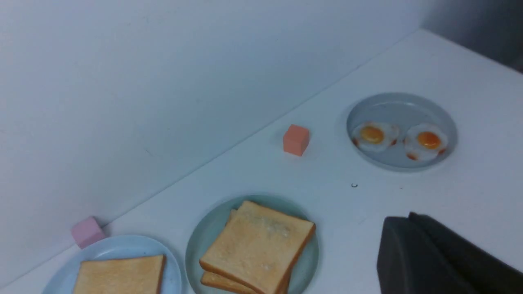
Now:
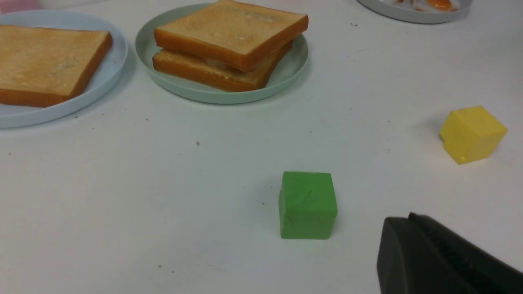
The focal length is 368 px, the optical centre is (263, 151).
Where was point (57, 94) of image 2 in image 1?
out of view
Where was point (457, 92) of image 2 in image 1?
hidden
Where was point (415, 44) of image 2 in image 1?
[409, 202]
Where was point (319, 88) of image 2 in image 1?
[331, 279]
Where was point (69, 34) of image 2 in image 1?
[135, 265]
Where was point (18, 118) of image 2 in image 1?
out of view
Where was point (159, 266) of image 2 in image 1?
out of view
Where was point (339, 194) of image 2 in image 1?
out of view
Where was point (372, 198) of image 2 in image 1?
out of view
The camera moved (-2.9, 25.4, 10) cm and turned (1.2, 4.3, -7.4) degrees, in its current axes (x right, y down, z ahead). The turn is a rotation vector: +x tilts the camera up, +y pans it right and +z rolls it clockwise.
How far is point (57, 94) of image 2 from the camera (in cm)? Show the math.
Match in image 1: out of view, so can't triangulate
Depth by eye ≈ 31.1 cm
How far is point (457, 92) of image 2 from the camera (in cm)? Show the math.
Match in image 1: hidden, so can't triangulate
Depth by eye ≈ 40.9 cm
